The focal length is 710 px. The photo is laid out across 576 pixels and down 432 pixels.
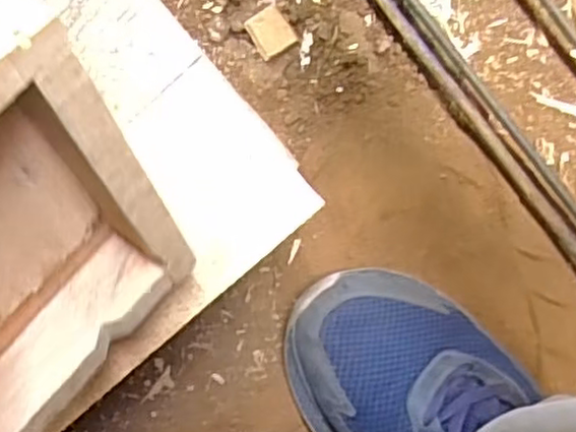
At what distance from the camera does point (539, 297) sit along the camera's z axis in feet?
1.545

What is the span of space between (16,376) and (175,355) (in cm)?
14.7

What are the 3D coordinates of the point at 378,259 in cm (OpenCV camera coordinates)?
(5.5, 2.7, 44.4)

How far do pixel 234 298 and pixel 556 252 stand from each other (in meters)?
0.208

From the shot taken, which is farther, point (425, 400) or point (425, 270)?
point (425, 270)

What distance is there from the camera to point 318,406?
1.308ft

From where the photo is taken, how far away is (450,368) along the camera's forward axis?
39.2 cm

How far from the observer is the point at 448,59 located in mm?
468

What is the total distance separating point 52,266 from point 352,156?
0.218 meters

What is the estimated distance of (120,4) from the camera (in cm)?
32.8

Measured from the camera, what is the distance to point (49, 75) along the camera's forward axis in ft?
0.655

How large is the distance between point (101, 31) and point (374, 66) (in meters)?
0.197

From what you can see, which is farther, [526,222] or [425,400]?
[526,222]

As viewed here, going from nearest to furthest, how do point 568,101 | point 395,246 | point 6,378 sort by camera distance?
point 6,378 → point 395,246 → point 568,101

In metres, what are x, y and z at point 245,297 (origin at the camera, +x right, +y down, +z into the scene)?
(-0.025, 0.048, 0.423)

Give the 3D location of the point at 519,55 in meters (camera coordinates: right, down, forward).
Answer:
(0.155, -0.108, 0.494)

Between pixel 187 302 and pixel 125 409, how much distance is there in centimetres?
13.9

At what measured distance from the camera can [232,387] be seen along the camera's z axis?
422 mm

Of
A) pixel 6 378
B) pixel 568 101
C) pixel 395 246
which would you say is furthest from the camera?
pixel 568 101

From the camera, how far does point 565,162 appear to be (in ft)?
1.614

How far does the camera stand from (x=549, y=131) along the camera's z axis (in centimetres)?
48.9

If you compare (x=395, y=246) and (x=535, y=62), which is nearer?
(x=395, y=246)

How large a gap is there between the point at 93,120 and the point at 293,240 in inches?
8.62
